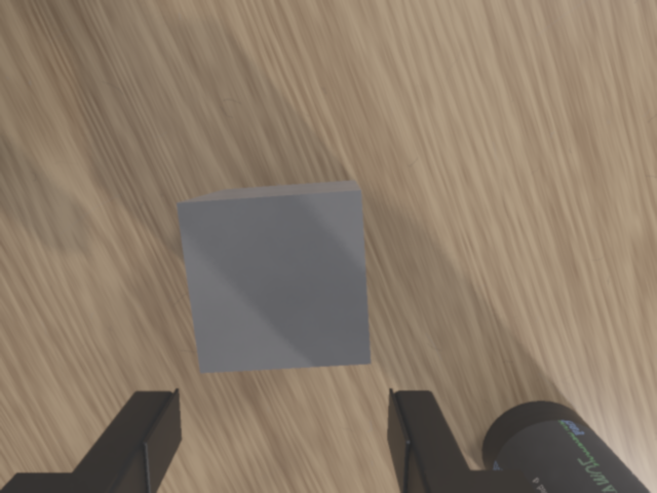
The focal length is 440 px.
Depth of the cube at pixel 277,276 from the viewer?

I'd estimate 5.1 inches.

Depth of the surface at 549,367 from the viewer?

I'd estimate 7.5 inches.

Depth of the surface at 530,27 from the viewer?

I'd estimate 6.4 inches.

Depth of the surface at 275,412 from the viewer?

I'd estimate 7.8 inches.

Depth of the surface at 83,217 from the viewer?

I'd estimate 7.2 inches.

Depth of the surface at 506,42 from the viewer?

I'd estimate 6.5 inches.

